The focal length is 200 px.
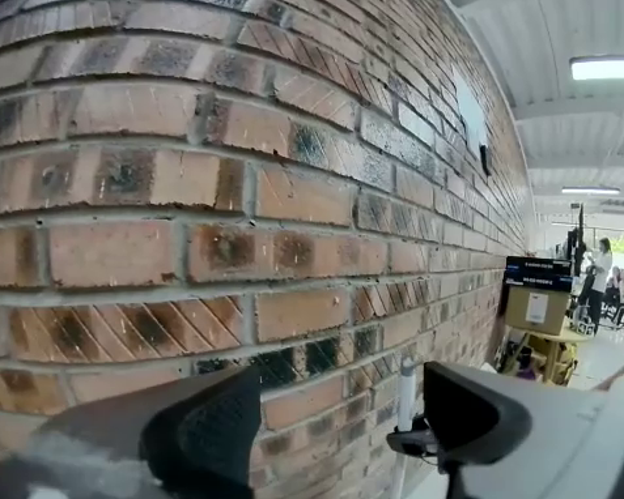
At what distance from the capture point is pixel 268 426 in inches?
7.03

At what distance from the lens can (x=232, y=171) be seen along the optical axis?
0.16 m

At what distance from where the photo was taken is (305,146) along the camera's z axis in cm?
19.6

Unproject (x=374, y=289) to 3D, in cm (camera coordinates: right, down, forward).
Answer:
(8.4, 5.3, 25.2)

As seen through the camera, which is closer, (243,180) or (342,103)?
(243,180)

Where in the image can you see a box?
(534,307)

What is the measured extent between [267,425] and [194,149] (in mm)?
287

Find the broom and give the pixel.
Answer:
[400, 477]

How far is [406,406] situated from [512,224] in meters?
1.31

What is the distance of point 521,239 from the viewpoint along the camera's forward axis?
3.978ft

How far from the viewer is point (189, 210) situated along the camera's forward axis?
0.15m

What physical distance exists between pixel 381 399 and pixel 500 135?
132.3cm

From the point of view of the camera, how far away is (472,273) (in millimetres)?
459

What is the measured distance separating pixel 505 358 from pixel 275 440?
190.3 centimetres

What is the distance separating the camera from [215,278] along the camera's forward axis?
0.525ft

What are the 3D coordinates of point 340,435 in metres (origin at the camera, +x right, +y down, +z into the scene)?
(0.036, 0.291, 0.231)

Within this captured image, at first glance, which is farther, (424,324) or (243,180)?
(424,324)

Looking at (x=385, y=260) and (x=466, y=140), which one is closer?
(x=385, y=260)

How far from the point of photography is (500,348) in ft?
3.16
